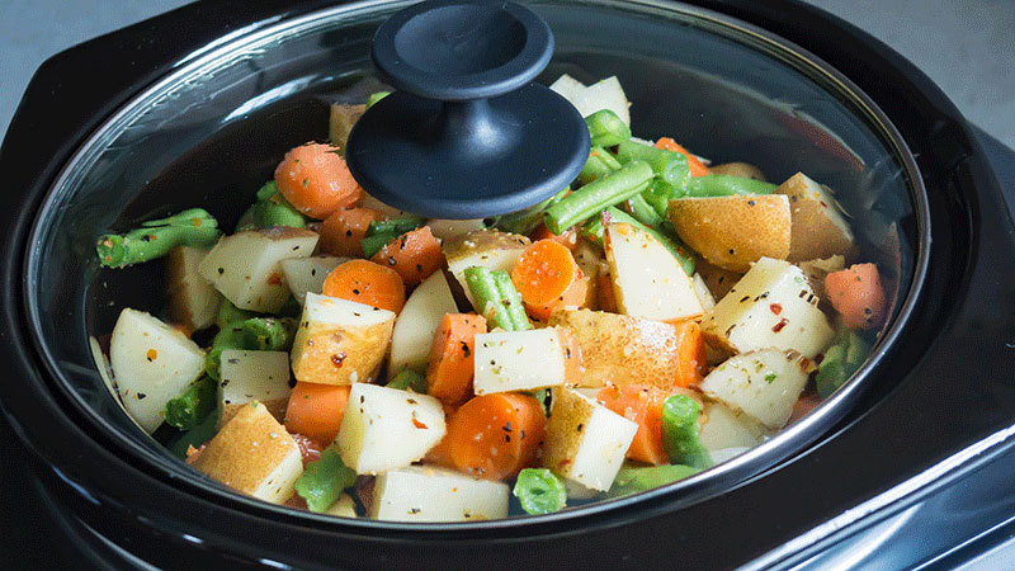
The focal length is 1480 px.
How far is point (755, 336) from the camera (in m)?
0.437
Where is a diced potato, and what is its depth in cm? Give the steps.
Location: (437, 496)
Opposite edges: (373, 494), (506, 499)
Apparent size = √((506 − 373)² + (499 − 494)²) = 133 px
True size ≈ 3.6 cm
Depth = focal length × true size / apparent size = 1480 × 3.6 / 133 = 40.1 cm
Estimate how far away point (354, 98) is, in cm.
54.3
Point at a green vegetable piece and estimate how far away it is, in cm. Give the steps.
Location: (157, 239)
Opposite edges: (98, 254), (217, 222)
Apparent size = √((217 − 98)² + (254 − 222)²) = 123 px
True size ≈ 4.1 cm
Depth = focal length × true size / apparent size = 1480 × 4.1 / 123 = 49.3 cm
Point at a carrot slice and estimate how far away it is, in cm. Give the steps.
Location: (496, 434)
Opposite edges: (451, 456), (542, 413)
Apparent size = √((542 − 451)² + (456 − 413)²) = 101 px
True size ≈ 2.8 cm
Depth = focal length × true size / apparent size = 1480 × 2.8 / 101 = 41.0 cm
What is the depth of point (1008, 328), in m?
0.413
